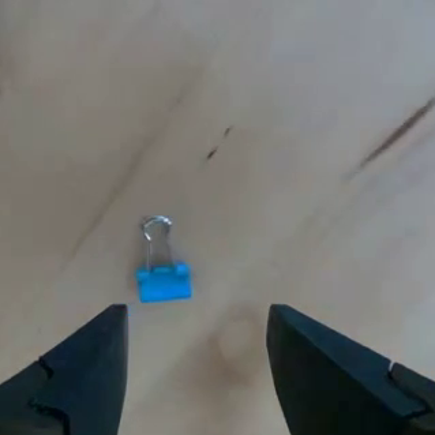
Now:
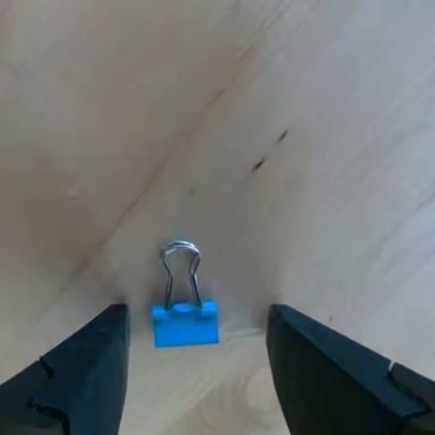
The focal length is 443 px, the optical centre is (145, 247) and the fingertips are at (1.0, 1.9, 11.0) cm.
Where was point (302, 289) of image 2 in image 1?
[255, 255]
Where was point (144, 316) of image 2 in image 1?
[129, 279]
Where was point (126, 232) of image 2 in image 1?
[114, 211]
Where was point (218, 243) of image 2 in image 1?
[185, 216]
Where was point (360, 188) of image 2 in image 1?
[291, 170]
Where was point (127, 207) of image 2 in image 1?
[114, 192]
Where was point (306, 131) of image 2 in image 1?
[244, 127]
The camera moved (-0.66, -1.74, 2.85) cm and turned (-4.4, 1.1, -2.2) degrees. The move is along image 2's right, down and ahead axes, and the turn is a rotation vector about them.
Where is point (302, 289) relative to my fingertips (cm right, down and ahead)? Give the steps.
In image 1: (255, 255)
Lens distortion: small
Without the rotation = (255, 255) rotated by (4.4, -1.1, 2.2) degrees = (246, 225)
Disparity in y = 225 - 289 = -64 px
Pixels from centre = 225 - 247 = -22 px
Depth = (focal length * move down - pixels from centre * move ahead) / disparity = (443 * (-1.74) - (-22) * 2.85) / (-64) = (-770.82 - (-62.7)) / (-64) = -708.12 / (-64) = 11.1 cm
Right of the camera = (x - centre x) * depth / focal length = (302 - 145) * 11.1 / 443 = 3.9 cm
Down from the camera = (y - centre y) * depth / focal length = (289 - 247) * 11.1 / 443 = 1.1 cm
From the fingertips = (right, down, depth) - fingertips = (3.9, 1.1, 11.1) - (1.0, 1.9, 11.0) = (2.9, -0.8, 0.1) cm
Would closing now pinch that exact spot? maybe
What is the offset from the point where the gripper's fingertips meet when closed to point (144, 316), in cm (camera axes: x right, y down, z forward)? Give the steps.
In image 1: (129, 279)
Lens distortion: small
Without the rotation = (129, 279) rotated by (4.4, -1.1, 2.2) degrees = (120, 244)
Disparity in y = 244 - 316 = -72 px
Pixels from centre = 244 - 247 = -3 px
Depth = (focal length * move down - pixels from centre * move ahead) / disparity = (443 * (-1.74) - (-3) * 2.85) / (-72) = (-770.82 - (-8.55)) / (-72) = -762.27 / (-72) = 10.6 cm
Right of the camera = (x - centre x) * depth / focal length = (144 - 145) * 10.6 / 443 = 0.0 cm
Down from the camera = (y - centre y) * depth / focal length = (316 - 247) * 10.6 / 443 = 1.7 cm
From the fingertips = (right, down, depth) - fingertips = (0.0, 1.7, 10.6) - (1.0, 1.9, 11.0) = (-1.0, -0.2, -0.4) cm
Would closing now pinch that exact spot? yes
